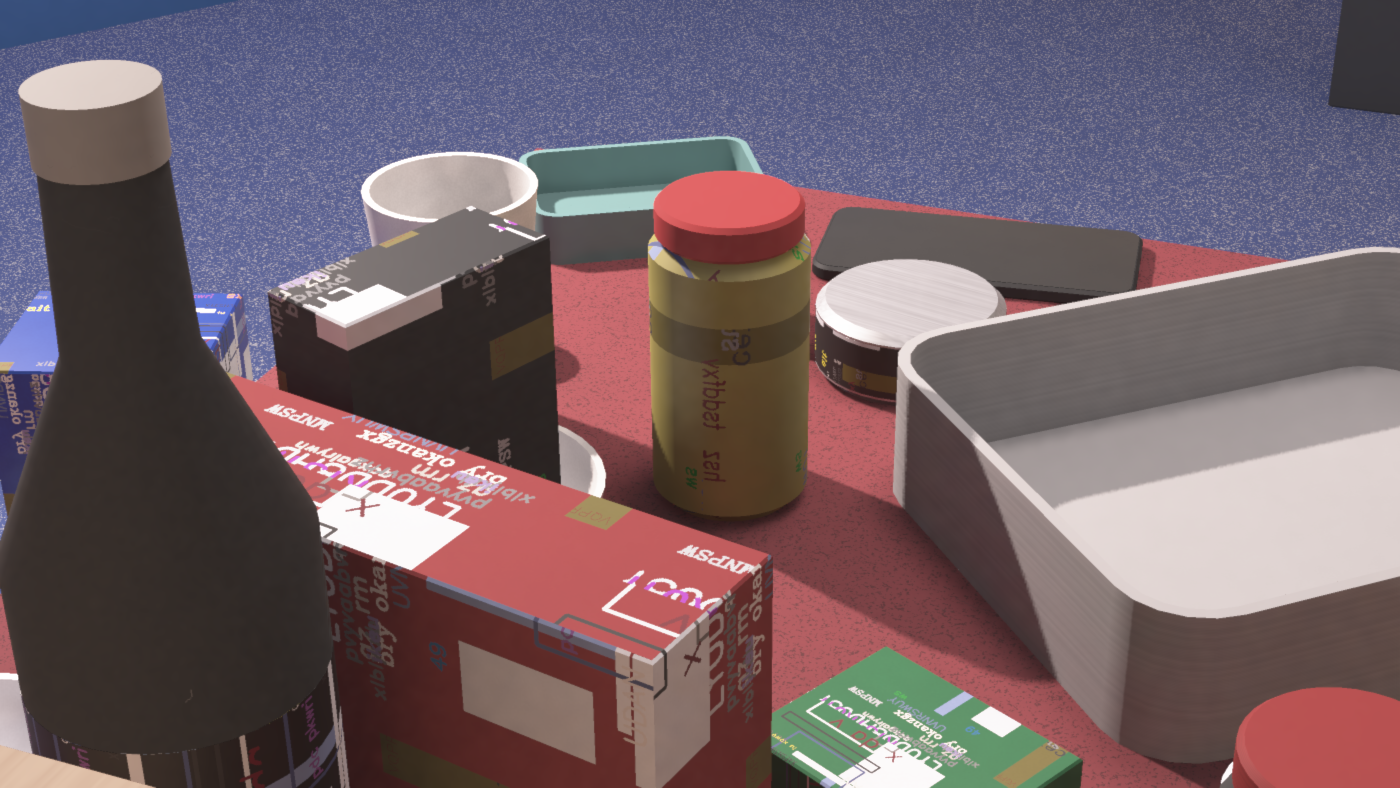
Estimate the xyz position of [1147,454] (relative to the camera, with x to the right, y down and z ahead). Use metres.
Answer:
(0.187, 0.025, 0.913)

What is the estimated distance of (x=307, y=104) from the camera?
3588 mm

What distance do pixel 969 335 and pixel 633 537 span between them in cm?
34.5

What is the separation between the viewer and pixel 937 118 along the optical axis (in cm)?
350.9

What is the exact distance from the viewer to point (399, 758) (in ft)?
1.977

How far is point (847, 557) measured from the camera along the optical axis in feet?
2.796

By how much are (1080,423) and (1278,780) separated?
1.215ft

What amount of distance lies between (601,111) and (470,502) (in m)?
2.995

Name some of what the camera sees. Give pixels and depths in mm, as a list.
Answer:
- phone [988, 251]: 1077 mm
- jar [729, 344]: 831 mm

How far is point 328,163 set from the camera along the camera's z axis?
11.053 feet

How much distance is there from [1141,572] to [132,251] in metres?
0.476

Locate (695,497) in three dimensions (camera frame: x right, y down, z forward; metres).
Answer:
(-0.002, 0.041, 0.868)

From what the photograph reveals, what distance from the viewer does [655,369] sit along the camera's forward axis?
85.9 centimetres

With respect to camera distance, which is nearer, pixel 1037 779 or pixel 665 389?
pixel 1037 779

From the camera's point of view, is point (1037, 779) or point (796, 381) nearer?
point (1037, 779)

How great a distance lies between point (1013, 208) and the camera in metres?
3.197

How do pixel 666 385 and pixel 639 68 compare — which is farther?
pixel 639 68

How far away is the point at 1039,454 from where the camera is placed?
91.4cm
